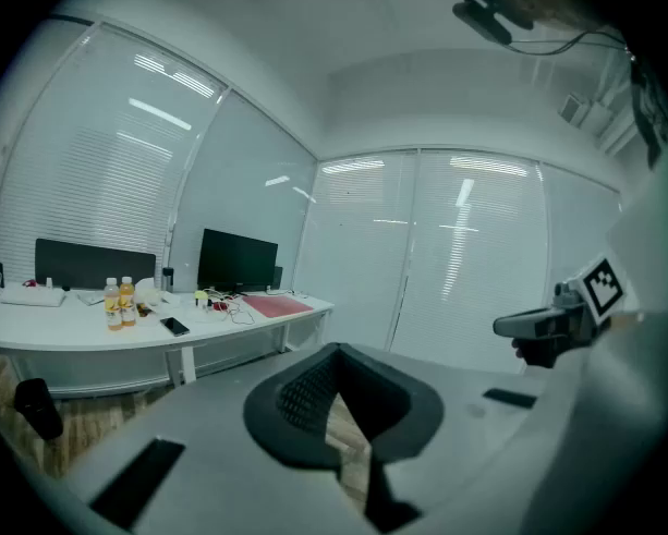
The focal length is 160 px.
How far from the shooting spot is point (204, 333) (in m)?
0.59

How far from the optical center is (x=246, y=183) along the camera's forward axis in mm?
1196

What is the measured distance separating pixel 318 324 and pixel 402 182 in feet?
5.20

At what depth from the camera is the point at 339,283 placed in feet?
5.31

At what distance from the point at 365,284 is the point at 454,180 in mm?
1257

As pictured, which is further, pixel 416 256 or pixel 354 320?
pixel 354 320

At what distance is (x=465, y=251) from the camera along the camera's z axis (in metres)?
1.11

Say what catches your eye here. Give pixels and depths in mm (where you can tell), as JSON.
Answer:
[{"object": "phone", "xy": [174, 326]}, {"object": "long white desk", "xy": [81, 337]}, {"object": "black monitor", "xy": [237, 260], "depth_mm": 1109}]

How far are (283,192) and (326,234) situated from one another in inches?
24.60

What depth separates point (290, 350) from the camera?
188.2 centimetres

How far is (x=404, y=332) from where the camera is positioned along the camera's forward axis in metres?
1.30

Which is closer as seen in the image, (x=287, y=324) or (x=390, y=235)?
(x=287, y=324)

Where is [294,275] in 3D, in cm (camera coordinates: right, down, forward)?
(-45.7, 9.0, 188.7)

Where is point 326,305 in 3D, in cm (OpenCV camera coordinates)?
(-7.1, 35.6, 150.9)

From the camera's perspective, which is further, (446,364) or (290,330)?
(290,330)

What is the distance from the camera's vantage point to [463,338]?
106.4 cm

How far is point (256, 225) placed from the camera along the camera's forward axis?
1.36 m

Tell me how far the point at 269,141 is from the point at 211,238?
1.06m
